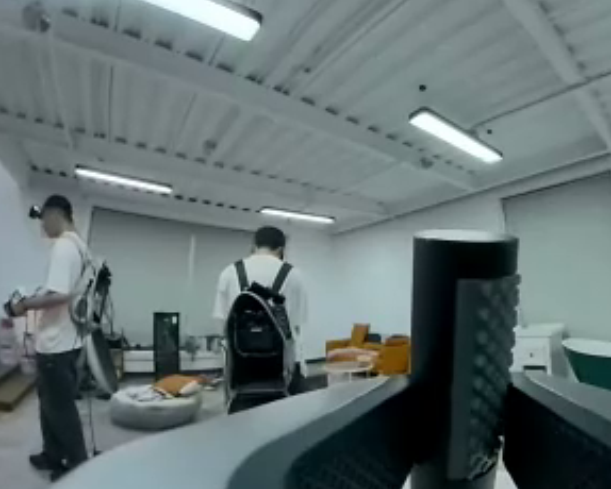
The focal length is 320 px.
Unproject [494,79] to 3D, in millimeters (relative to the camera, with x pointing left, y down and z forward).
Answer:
(-1392, -1334, 2008)

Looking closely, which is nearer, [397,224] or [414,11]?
[414,11]

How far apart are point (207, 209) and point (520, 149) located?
17.113 feet

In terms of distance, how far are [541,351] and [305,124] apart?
10.781ft

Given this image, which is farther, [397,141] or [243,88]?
[397,141]

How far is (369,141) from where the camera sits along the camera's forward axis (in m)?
3.079

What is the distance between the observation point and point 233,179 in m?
4.515

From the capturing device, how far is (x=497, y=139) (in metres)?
2.863

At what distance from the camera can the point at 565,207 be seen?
2868 millimetres

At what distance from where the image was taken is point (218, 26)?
1.603 metres

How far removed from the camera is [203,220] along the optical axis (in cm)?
606.5

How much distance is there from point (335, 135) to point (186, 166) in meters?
2.226

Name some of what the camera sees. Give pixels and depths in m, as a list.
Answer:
- black backpack (260, 319): 1.609 m

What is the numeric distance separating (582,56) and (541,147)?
5.180 ft

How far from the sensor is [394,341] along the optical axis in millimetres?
4883

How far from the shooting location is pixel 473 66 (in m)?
1.933

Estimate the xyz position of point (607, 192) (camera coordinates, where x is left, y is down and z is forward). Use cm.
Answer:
(-323.2, -54.6, 239.9)

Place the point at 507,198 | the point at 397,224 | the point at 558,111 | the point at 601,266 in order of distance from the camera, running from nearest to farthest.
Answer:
the point at 558,111 < the point at 601,266 < the point at 507,198 < the point at 397,224
